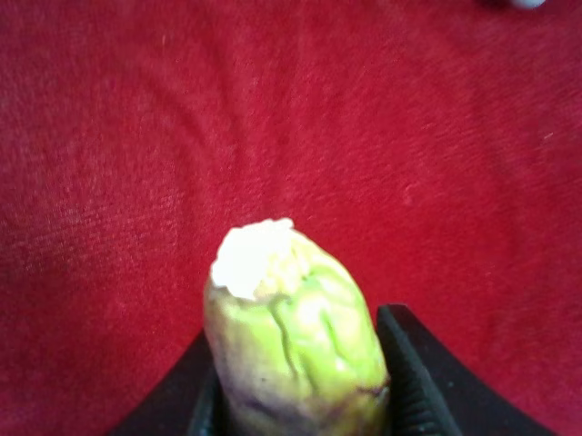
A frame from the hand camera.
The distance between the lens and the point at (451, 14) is 26.0 cm.
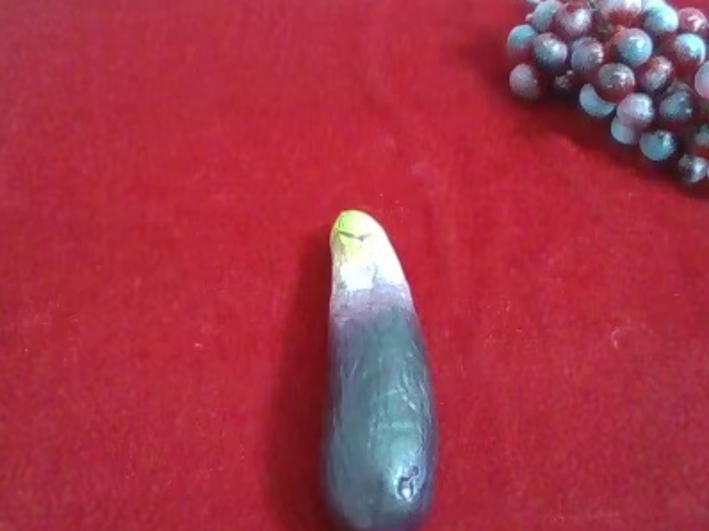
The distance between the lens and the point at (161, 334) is 45.2 cm.
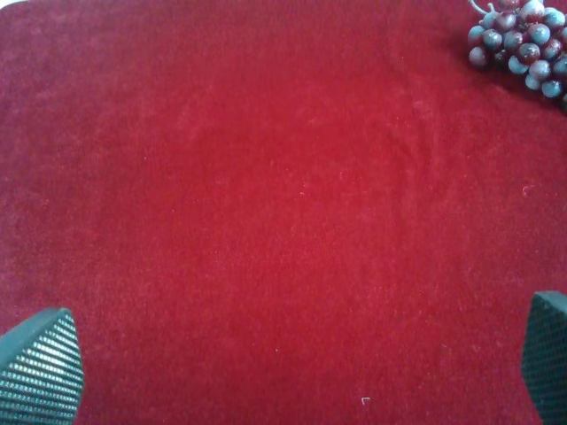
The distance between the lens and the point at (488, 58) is 51.0 cm.
